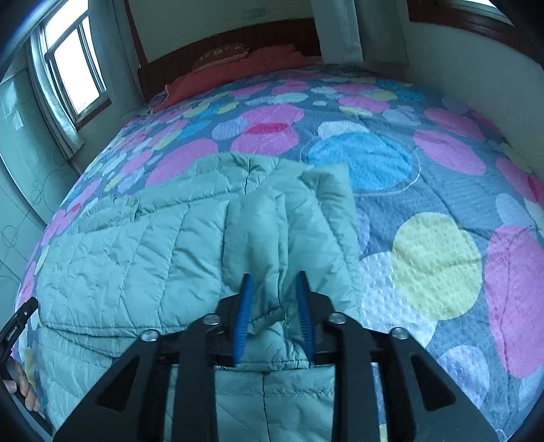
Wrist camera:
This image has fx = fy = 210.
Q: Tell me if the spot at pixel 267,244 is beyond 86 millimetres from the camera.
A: Yes.
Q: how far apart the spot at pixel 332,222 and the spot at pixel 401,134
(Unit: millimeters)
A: About 245 millimetres.
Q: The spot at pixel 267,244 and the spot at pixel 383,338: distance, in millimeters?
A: About 110 millimetres.
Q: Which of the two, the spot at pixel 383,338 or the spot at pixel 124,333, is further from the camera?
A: The spot at pixel 124,333.
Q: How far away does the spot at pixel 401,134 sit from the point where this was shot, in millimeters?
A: About 268 millimetres.
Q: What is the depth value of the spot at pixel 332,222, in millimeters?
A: About 157 millimetres.
